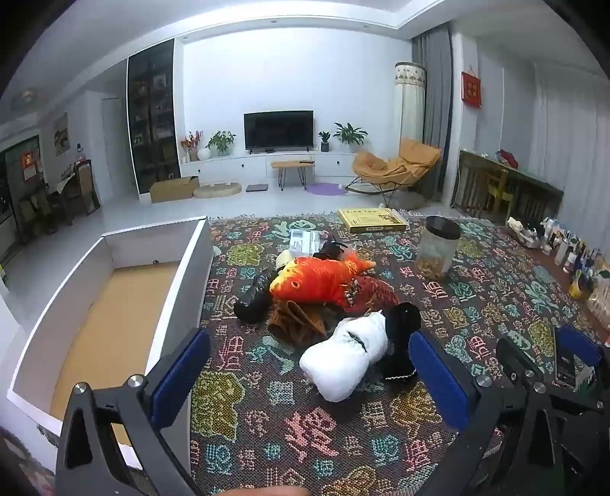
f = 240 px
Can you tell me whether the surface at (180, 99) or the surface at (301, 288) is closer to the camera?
surface at (301, 288)
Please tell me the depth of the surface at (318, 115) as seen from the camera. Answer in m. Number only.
2.4
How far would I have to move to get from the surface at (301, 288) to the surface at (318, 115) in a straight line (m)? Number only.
2.8
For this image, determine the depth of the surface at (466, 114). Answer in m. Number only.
1.7
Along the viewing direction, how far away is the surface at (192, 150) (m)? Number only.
2.5
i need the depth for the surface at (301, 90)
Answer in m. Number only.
2.3
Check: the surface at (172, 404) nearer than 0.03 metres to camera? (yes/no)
no
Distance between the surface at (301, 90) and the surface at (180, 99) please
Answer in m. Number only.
1.6
